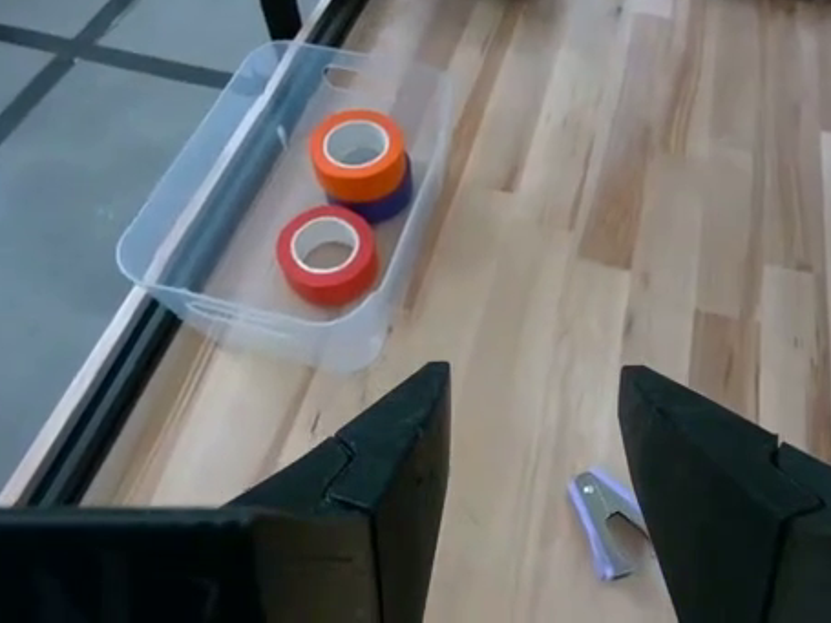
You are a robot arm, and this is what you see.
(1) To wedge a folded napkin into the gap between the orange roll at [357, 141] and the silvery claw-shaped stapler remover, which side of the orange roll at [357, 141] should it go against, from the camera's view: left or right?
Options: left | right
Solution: right
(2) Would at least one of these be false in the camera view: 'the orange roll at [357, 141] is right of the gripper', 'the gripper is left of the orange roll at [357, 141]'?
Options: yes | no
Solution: yes
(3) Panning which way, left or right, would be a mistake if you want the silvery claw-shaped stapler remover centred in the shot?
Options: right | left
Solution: left
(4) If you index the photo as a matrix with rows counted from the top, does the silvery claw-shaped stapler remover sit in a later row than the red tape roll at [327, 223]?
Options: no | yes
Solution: yes
